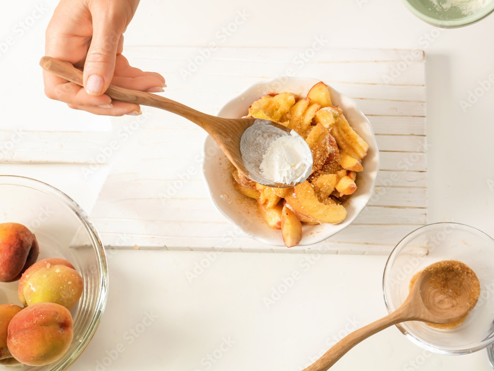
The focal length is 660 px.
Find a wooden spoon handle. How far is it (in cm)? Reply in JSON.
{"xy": [128, 93], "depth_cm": 61.8}
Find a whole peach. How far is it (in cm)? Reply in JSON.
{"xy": [40, 334], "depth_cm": 62.7}
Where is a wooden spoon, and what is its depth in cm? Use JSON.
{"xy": [221, 129], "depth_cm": 65.9}
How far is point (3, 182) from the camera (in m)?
0.725
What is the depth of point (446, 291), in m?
0.702
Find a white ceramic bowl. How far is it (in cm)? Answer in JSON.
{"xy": [246, 204], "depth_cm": 71.5}
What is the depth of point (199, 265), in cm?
74.8
